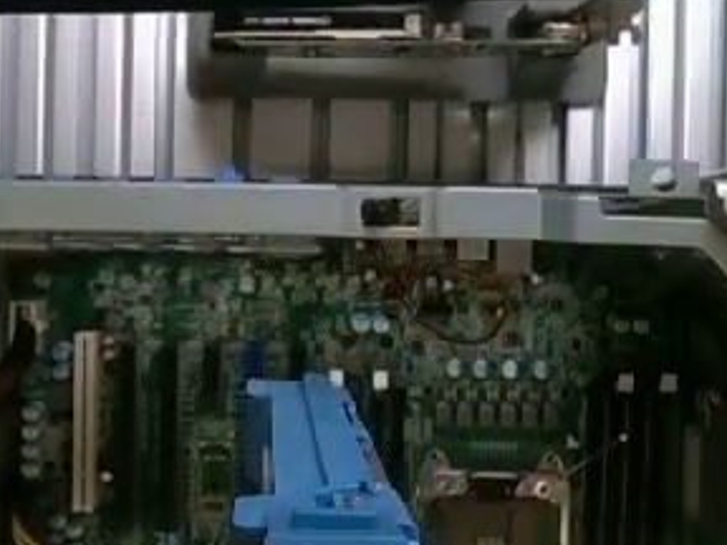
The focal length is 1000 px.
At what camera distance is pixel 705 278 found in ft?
1.534

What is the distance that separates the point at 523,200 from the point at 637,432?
7.91 inches

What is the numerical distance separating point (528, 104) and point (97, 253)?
22.8 centimetres

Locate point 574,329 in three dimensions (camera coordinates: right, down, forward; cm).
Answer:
(10.1, 2.8, 49.7)

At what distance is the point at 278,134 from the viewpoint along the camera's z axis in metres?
0.502

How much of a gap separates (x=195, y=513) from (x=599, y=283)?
0.227 meters

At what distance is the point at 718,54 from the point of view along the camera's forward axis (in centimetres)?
52.2

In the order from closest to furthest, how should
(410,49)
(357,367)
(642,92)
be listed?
1. (410,49)
2. (357,367)
3. (642,92)

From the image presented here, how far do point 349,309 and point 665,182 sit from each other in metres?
0.177

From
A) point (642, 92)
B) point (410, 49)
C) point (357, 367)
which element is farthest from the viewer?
point (642, 92)

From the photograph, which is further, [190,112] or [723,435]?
[190,112]

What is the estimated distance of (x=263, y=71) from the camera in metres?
0.492

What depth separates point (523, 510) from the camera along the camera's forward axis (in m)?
0.492

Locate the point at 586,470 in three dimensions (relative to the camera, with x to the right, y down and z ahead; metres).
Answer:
(0.108, 0.097, 0.495)

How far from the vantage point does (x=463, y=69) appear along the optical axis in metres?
0.505

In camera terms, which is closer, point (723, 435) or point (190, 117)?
point (723, 435)

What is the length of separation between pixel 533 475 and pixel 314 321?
129mm

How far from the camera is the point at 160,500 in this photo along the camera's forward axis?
1.566ft

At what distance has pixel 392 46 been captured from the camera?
43.8 cm

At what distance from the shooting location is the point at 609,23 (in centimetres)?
39.0

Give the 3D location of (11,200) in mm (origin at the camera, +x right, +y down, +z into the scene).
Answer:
(-118, -24, 324)

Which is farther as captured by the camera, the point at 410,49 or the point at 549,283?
the point at 549,283

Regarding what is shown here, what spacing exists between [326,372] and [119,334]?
0.337 ft
